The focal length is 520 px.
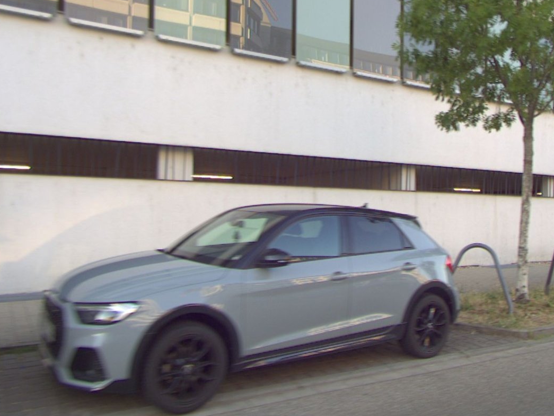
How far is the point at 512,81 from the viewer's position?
21.3ft

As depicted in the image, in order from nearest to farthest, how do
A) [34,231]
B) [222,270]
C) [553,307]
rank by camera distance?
[222,270], [553,307], [34,231]

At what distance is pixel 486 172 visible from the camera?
1492cm

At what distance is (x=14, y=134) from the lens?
347 inches

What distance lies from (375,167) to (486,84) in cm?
429

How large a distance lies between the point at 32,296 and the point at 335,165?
828cm

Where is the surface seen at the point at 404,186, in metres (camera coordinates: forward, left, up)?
(11.64, -2.90, 0.47)

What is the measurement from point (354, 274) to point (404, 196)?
24.4ft

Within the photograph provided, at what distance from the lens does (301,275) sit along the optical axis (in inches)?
169

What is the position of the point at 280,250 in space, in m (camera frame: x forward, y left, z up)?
(4.07, -0.03, -0.31)

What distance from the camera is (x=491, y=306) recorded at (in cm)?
677

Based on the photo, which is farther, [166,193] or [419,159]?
[419,159]

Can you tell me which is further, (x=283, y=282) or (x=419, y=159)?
(x=419, y=159)

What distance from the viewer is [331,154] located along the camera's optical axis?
35.3 feet

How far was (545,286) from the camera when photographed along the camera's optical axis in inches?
342

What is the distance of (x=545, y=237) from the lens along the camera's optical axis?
46.5ft

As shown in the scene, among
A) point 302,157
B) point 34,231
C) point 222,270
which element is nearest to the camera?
point 222,270

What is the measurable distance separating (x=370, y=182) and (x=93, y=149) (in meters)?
6.38

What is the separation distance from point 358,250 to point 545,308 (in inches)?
141

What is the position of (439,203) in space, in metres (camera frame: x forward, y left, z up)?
(12.18, -3.86, 0.10)

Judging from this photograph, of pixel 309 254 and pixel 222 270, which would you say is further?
pixel 309 254

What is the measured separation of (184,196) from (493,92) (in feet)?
17.3

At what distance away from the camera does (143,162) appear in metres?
13.8
